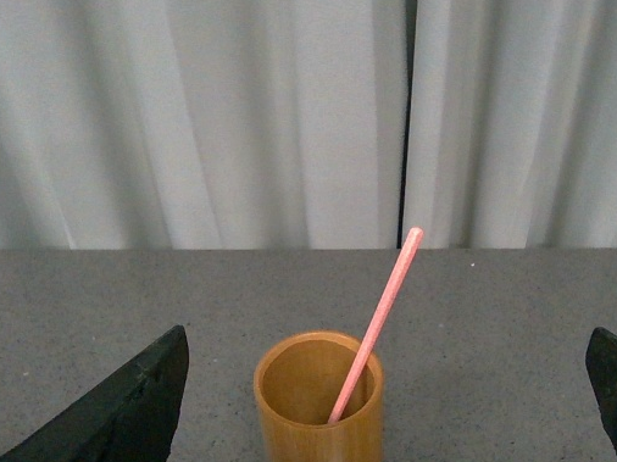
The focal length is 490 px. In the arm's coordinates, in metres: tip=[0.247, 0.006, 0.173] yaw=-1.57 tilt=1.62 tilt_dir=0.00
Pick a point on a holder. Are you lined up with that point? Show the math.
Holder: at (318, 433)
Where the gripper would land if lowered vertically: below the picture
Gap right in the picture: about -0.024 m
Gap up in the picture: about 0.112 m
Picture right, in the arm's axes = (cos(yaw), sin(yaw)) = (cos(-1.57), sin(-1.57)) = (0.001, -1.000)
Picture up, in the arm's axes = (-sin(yaw), cos(yaw)) = (1.000, 0.001)
Move = gap right * picture right + gap up * picture up = -0.024 * (0.001, -1.000) + 0.112 * (1.000, 0.001) = (0.112, 0.024) m
New position = tip + move = (0.247, 0.006) + (0.112, 0.024) = (0.359, 0.030) m
Length of the move = sqrt(0.112^2 + 0.024^2) = 0.115 m
Lined up (within 0.02 m)? 0.115 >= 0.02, so no
